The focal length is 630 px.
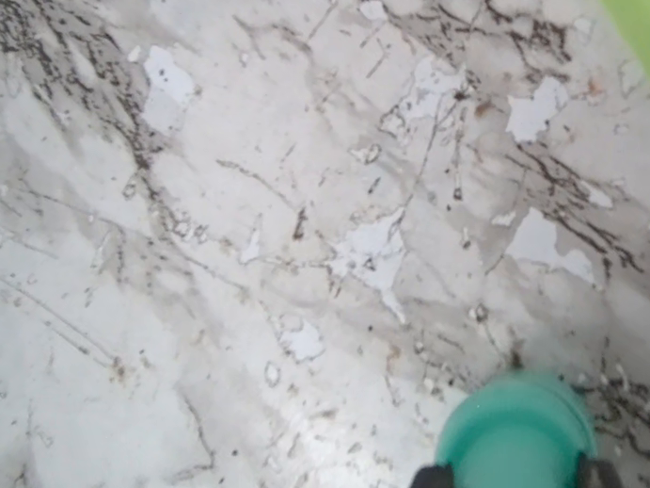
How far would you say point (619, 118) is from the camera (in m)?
0.106

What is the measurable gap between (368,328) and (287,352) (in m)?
0.018

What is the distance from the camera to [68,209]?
16.3 centimetres

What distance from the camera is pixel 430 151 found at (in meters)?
0.123

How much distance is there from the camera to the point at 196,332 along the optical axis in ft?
0.491

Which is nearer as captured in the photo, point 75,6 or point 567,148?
point 567,148

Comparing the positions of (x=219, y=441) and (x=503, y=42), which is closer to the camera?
(x=503, y=42)

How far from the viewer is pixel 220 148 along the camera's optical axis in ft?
0.474

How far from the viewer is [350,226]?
0.132 metres

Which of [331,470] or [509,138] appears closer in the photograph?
[509,138]

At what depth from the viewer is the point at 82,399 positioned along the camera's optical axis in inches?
6.44

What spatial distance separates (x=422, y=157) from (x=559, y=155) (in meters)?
0.027

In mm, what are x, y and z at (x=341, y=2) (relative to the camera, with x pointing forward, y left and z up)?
(130, -4, 47)

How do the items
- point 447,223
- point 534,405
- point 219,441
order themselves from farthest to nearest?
point 219,441
point 447,223
point 534,405

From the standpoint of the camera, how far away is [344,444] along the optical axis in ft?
0.444

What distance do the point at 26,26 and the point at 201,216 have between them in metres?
0.063

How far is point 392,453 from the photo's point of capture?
5.15 inches

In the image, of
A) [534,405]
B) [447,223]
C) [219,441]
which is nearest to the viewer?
[534,405]

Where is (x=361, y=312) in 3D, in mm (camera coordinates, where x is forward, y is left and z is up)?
(132, -9, -12)

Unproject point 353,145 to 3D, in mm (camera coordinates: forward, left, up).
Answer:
(131, -6, 19)

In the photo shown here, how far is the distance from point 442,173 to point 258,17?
0.169 feet

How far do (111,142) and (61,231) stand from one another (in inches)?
0.87
